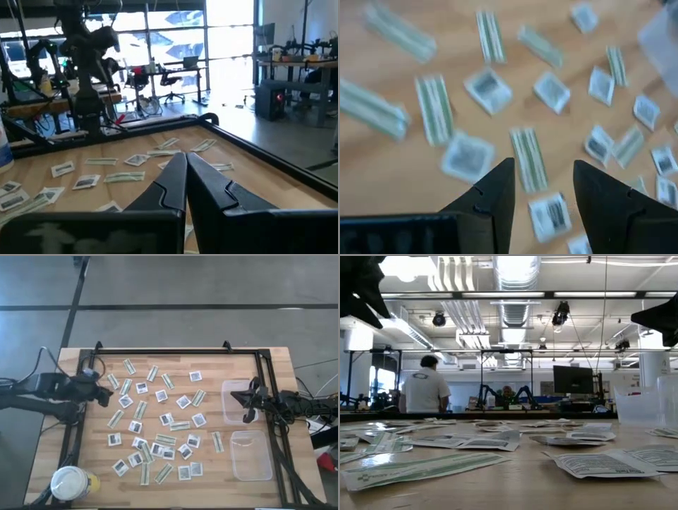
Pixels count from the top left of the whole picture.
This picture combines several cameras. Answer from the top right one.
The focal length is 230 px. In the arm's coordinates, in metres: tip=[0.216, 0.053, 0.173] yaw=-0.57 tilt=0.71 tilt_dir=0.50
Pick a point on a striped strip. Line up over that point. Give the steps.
Striped strip: pixel (528, 157)
Going straight down, the gripper lands at: (477, 181)
Offset right in the picture ≈ 0.062 m
Offset up in the picture ≈ 0.031 m
Picture right, in the arm's axes = (cos(yaw), sin(yaw)) = (cos(-0.57), sin(-0.57)) = (0.842, -0.540)
Picture up, in the arm's axes = (-sin(yaw), cos(yaw)) = (0.540, 0.842)
Move = offset right · picture right + offset up · picture up = 0.062 · (0.842, -0.540) + 0.031 · (0.540, 0.842) = (0.069, -0.007) m
Target = tip + move = (0.216, 0.053) + (0.069, -0.007) = (0.285, 0.046) m
Distance to move = √(0.069² + (-0.007)²) = 0.069 m
Lined up to begin with (within 0.02 m)? 0.069 ≥ 0.02, so no
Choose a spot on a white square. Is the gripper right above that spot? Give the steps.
White square: pixel (469, 157)
Going straight down, the gripper lands at: (477, 181)
Offset right in the picture ≈ -0.012 m
Offset up in the picture ≈ 0.028 m
Picture right, in the arm's axes = (cos(yaw), sin(yaw)) = (cos(-0.57), sin(-0.57)) = (0.842, -0.540)
Picture up, in the arm's axes = (-sin(yaw), cos(yaw)) = (0.540, 0.842)
Move = offset right · picture right + offset up · picture up = -0.012 · (0.842, -0.540) + 0.028 · (0.540, 0.842) = (0.005, 0.030) m
Target = tip + move = (0.216, 0.053) + (0.005, 0.030) = (0.221, 0.083) m
Distance to move = √(0.005² + 0.030²) = 0.030 m
Lined up (within 0.02 m)? 0.030 ≥ 0.02, so no
